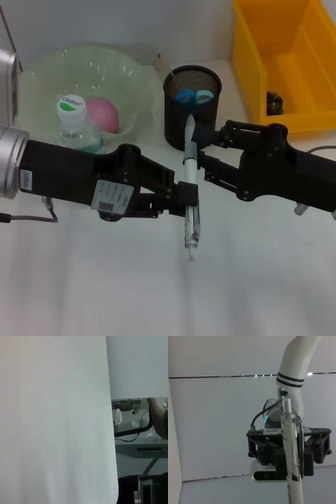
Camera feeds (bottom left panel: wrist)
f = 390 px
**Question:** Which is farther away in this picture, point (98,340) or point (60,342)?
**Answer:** point (98,340)

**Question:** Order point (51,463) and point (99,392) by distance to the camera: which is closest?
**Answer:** point (51,463)

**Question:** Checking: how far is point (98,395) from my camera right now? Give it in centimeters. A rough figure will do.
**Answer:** 69

